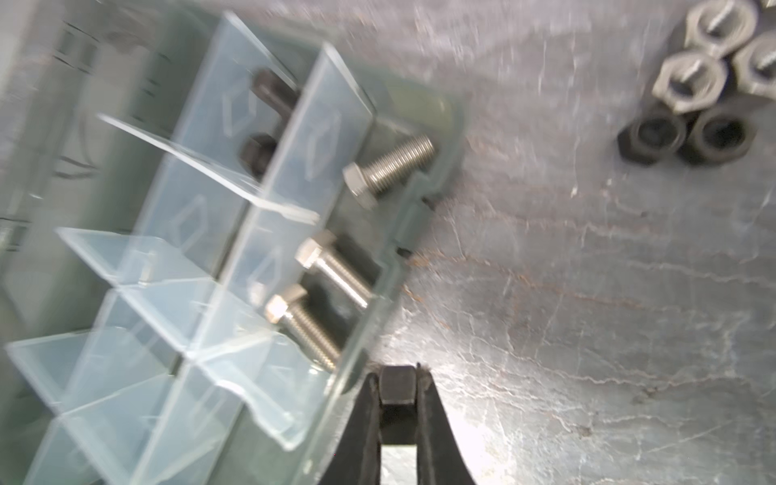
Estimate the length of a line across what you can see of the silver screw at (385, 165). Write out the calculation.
True span ≈ 4.8 cm
Opposite edges: (352, 193), (422, 135)
Apparent span = sqrt((422 - 352)^2 + (193 - 135)^2) = 91 px
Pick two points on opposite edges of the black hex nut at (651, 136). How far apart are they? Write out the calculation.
True span ≈ 2.1 cm
Opposite edges: (639, 116), (664, 157)
Apparent span = sqrt((664 - 639)^2 + (157 - 116)^2) = 48 px
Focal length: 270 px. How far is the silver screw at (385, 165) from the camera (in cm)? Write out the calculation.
Depth = focal length * true span / apparent span = 270 * 4.8 / 91 = 14.2 cm
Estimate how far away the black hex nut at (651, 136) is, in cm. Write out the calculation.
Depth = focal length * true span / apparent span = 270 * 2.1 / 48 = 11.8 cm
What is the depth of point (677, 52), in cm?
12.9
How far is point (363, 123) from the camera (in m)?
0.164
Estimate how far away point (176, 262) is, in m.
0.166
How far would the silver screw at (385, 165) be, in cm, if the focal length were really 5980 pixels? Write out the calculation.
Depth = focal length * true span / apparent span = 5980 * 4.8 / 91 = 315.4 cm
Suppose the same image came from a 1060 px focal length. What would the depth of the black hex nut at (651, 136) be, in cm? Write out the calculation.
Depth = focal length * true span / apparent span = 1060 * 2.1 / 48 = 46.4 cm
